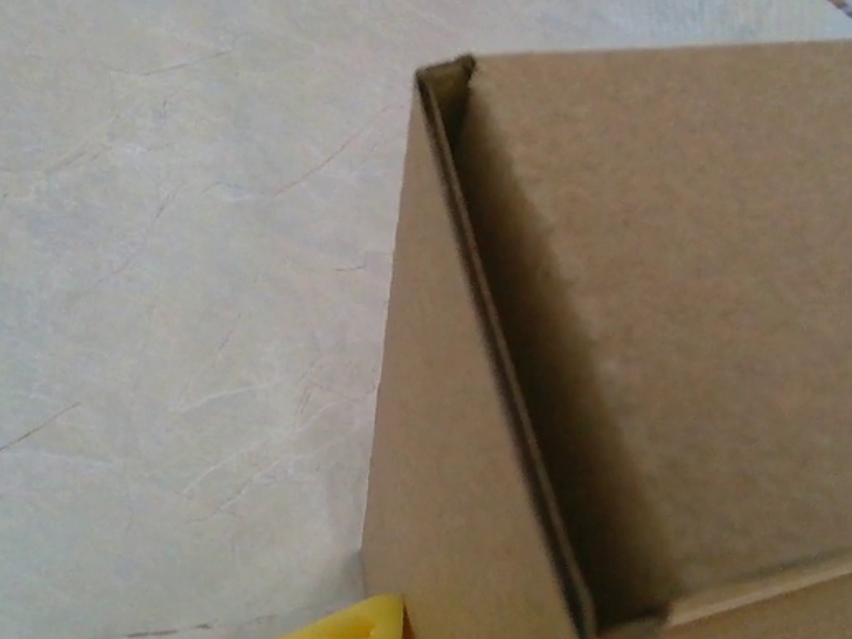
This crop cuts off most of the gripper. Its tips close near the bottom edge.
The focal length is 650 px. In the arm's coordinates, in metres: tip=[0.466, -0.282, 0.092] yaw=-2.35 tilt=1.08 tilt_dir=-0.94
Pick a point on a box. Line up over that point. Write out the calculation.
Box: at (709, 284)
Going straight down, the gripper lands at: (438, 632)
Offset right in the image ≈ -0.003 m
Offset up in the image ≈ 0.004 m
Image right, in the arm's axes = (cos(yaw), sin(yaw)) = (cos(-2.35), sin(-2.35)) = (-0.703, -0.711)
Image up, in the arm's axes = (-sin(yaw), cos(yaw)) = (0.711, -0.703)
Move = offset right × image right + offset up × image up = -0.003 × (-0.703, -0.711) + 0.004 × (0.711, -0.703) = (0.005, -0.001) m
Target = tip + move = (0.466, -0.282) + (0.005, -0.001) = (0.471, -0.283) m
Length of the move = √(0.005² + (-0.001)²) = 0.005 m
Already lined up (within 0.02 m)? 0.005 < 0.02, so yes
